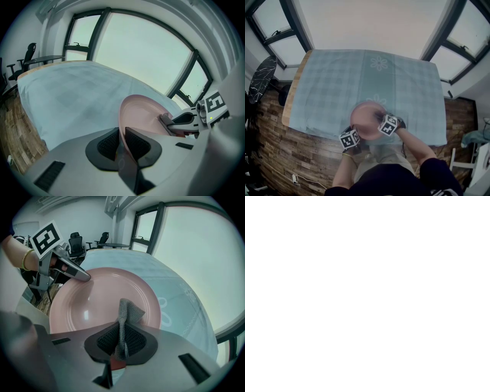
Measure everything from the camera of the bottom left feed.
[request] Pick the farther one: the plate at (x=95, y=299) or the small grey knitted cloth at (x=126, y=314). Answer in a sentence.
[reply] I'd go with the plate.
[request] Of the surface at (x=117, y=240) and the surface at (x=88, y=282), which has the smaller depth? Answer in a sentence.
[reply] I'd say the surface at (x=88, y=282).
[request] distance camera the surface at (x=77, y=305)
Report lengths in inches. No need to be exact. Tell me briefly.
[reply] Somewhere near 5 inches.
[request] How do the surface at (x=168, y=264) and the surface at (x=153, y=272) compare, which is closer to the camera? Answer in a sentence.
[reply] That would be the surface at (x=153, y=272).
[request] From the camera's point of view, is the surface at (x=153, y=285) or the surface at (x=170, y=274) farther away? Tell me briefly.
[reply] The surface at (x=170, y=274), by depth.
[request] Work out how far the small grey knitted cloth at (x=126, y=314) is from the plate at (x=95, y=299). Report lengths in inches. No need to be exact. Tell me briefly.
[reply] Roughly 4 inches.
